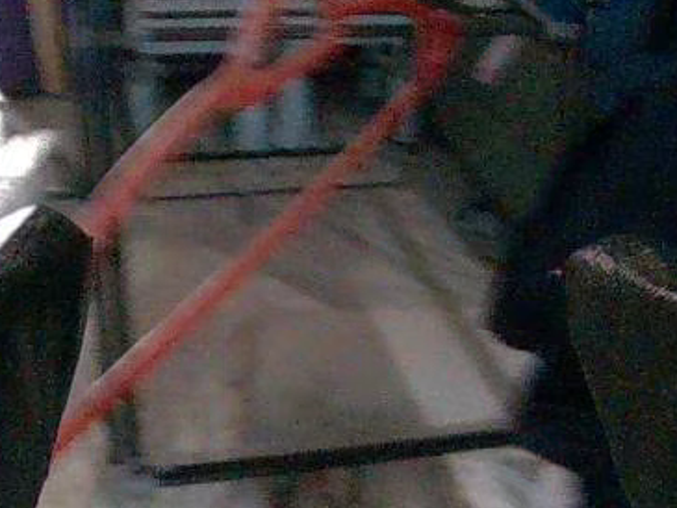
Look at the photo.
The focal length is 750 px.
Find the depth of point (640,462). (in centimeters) Around 9.1cm.
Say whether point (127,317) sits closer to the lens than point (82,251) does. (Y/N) N
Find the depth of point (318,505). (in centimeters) Close to 95.2cm.
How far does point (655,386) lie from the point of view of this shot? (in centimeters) Looks like 8.8cm.
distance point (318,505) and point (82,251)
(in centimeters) Around 91.1cm.
